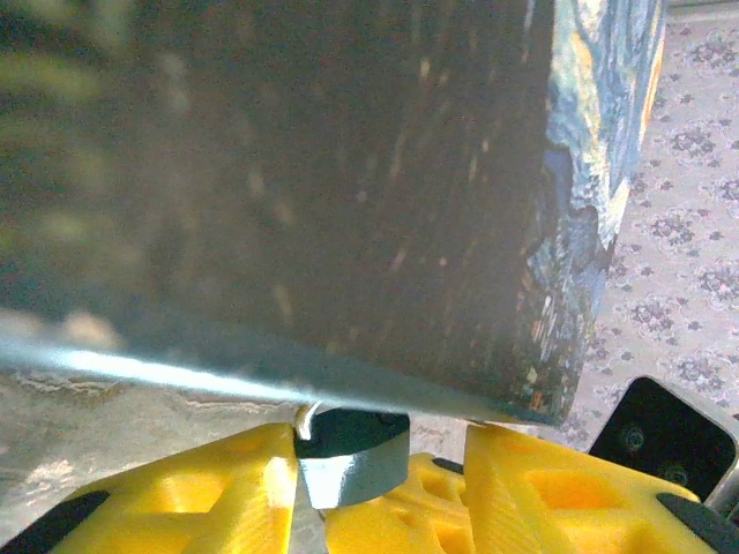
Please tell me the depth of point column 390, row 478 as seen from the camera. 3.9 in.
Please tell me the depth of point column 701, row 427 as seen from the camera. 5.2 in.
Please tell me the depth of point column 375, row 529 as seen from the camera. 4.4 in.
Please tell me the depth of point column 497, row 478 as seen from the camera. 2.7 in.
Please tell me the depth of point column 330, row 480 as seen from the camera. 3.6 in.
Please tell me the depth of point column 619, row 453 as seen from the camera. 6.0 in.
